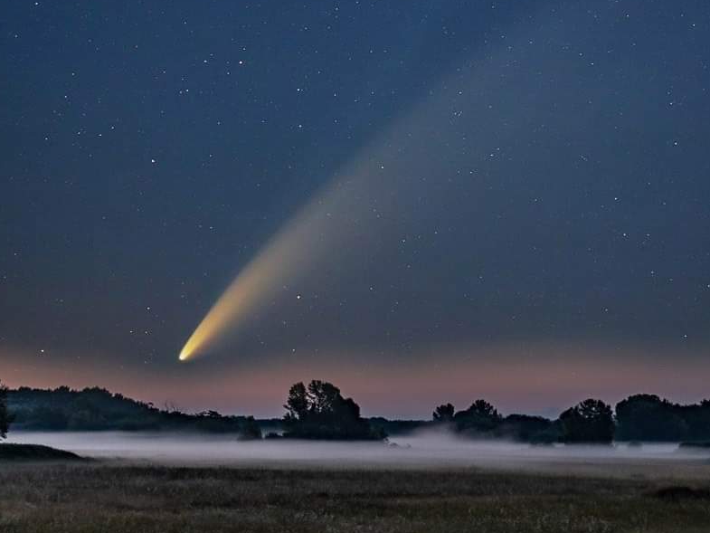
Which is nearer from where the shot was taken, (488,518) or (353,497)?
(488,518)

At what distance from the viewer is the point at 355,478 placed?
5982cm

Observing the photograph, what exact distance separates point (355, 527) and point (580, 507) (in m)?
14.2

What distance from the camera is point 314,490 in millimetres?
46886

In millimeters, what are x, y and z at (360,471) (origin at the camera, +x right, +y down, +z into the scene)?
(432, 17006, 69579)

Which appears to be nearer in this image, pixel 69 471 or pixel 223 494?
pixel 223 494

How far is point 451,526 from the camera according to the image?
29.4m

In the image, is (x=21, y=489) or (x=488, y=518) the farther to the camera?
(x=21, y=489)

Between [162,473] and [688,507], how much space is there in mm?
38176

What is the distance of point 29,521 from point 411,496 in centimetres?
2259

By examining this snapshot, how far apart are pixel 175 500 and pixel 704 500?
25890 mm

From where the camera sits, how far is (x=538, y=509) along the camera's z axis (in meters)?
36.4

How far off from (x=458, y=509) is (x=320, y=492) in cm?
1071

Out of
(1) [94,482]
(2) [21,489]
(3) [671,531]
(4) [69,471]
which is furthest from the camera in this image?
(4) [69,471]

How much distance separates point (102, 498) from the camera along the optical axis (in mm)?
38836

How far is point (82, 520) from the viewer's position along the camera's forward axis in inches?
1122

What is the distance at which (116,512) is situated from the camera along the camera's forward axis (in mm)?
32030

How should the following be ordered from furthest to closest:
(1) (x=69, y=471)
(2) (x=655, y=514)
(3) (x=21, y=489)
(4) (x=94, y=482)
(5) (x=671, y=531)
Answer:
(1) (x=69, y=471), (4) (x=94, y=482), (3) (x=21, y=489), (2) (x=655, y=514), (5) (x=671, y=531)

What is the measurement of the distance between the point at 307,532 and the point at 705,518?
16691 millimetres

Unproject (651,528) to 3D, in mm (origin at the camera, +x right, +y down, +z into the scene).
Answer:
(10263, 9091, 29379)

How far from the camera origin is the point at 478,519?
31.9m

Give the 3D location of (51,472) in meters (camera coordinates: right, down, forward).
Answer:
(-22.45, 15.25, 61.60)

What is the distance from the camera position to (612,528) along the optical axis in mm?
29760
